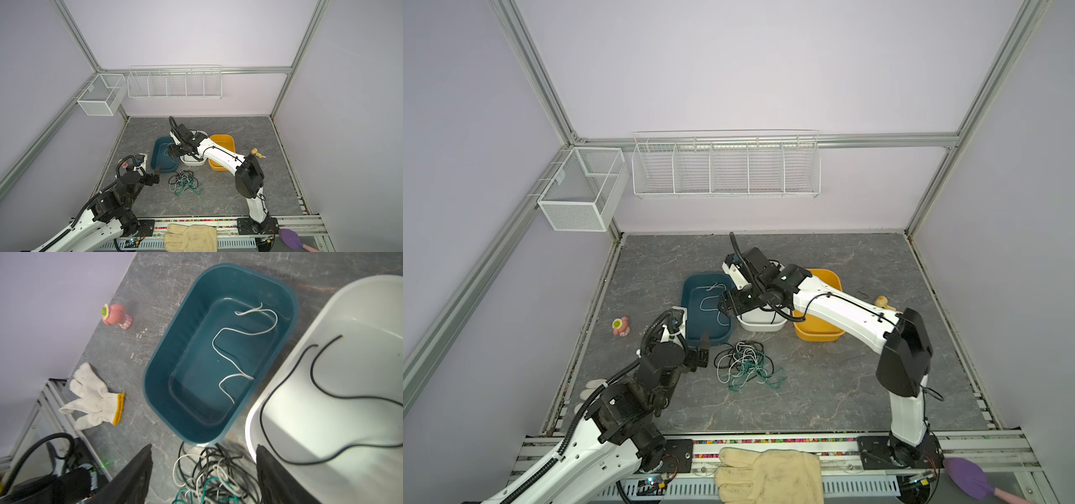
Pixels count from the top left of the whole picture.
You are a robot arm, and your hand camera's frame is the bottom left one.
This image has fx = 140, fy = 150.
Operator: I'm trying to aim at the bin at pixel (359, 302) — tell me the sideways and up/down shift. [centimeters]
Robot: That's 19.7 centimetres right and 8.3 centimetres up.
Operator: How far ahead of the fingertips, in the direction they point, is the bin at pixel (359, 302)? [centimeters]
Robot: Close to 13.1 centimetres.
